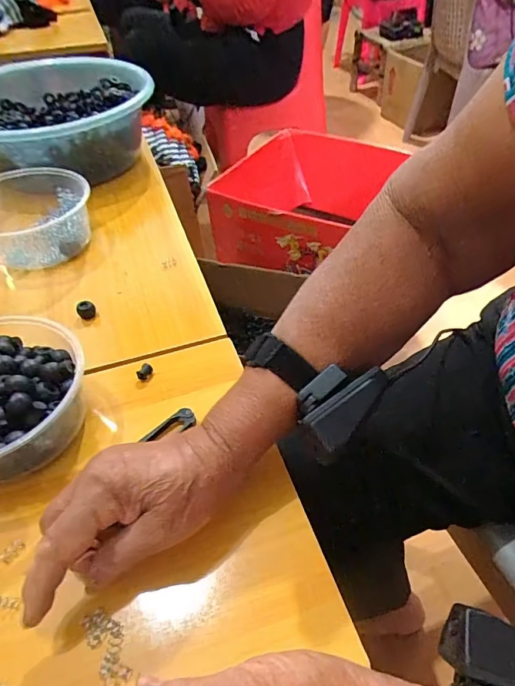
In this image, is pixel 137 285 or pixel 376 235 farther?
pixel 137 285

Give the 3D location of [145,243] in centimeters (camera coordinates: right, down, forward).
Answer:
(-13.0, -11.0, 56.5)

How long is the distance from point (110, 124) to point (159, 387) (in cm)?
38.6

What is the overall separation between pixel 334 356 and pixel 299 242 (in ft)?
2.195

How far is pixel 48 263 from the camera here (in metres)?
0.532

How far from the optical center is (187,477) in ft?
0.827

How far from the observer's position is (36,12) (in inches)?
50.42

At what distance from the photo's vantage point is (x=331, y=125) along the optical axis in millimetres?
2141

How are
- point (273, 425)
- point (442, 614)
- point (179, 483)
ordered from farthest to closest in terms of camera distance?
point (442, 614) > point (273, 425) > point (179, 483)

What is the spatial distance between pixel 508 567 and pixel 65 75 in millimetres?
873

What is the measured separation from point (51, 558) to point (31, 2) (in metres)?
1.448

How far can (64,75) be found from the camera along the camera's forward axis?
2.474 ft

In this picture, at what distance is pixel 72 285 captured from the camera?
50.1 centimetres

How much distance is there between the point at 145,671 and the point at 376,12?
2.724m

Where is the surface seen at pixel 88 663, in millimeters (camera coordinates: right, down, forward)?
(-99, 188, 232)

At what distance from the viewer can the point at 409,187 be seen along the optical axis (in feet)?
0.933

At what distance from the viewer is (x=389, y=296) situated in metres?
0.283

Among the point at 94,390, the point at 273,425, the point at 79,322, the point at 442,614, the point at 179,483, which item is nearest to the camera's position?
the point at 179,483

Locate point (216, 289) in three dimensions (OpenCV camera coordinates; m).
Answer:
(-0.085, -0.106, 1.014)

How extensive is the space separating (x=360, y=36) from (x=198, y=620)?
2.663m

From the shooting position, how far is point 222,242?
38.74 inches

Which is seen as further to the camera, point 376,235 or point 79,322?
point 79,322

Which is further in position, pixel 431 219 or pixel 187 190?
pixel 187 190
